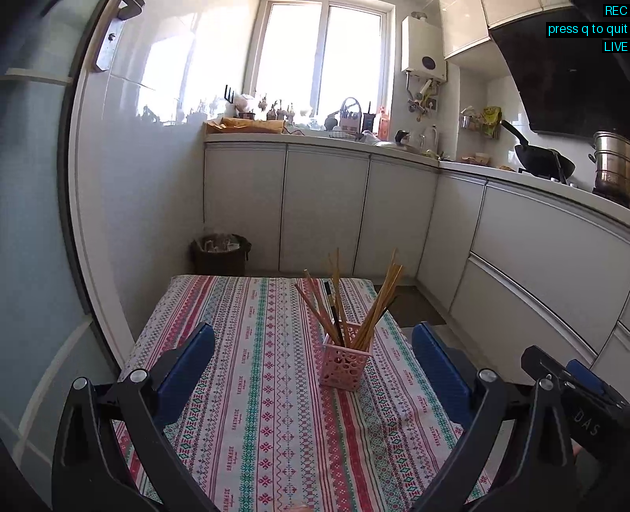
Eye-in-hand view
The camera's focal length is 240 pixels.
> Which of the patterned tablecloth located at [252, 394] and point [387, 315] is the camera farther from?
point [387, 315]
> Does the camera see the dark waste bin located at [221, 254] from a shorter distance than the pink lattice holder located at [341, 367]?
no
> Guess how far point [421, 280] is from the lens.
1298 mm
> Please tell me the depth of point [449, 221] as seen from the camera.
1039 mm
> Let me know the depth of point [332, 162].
1064 mm
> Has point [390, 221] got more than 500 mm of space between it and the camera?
yes
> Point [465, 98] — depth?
1130 mm
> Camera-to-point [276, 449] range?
257 mm
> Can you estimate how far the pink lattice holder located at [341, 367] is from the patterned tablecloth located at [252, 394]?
154 mm
